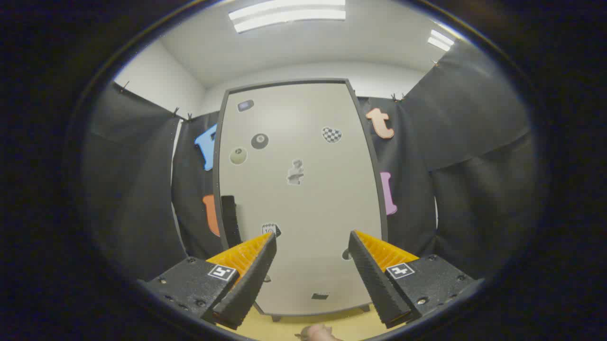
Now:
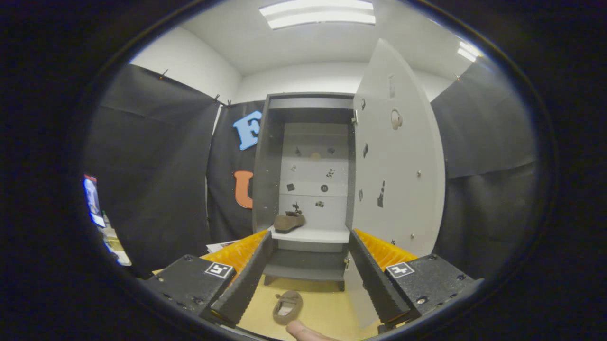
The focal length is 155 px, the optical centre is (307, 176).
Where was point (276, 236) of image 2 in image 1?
hidden
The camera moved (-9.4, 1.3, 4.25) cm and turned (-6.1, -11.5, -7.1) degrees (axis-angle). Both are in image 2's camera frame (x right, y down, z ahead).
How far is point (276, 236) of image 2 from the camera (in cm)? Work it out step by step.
Same point in image 1: hidden, so can't triangulate
Depth by eye ≈ 53.8 cm
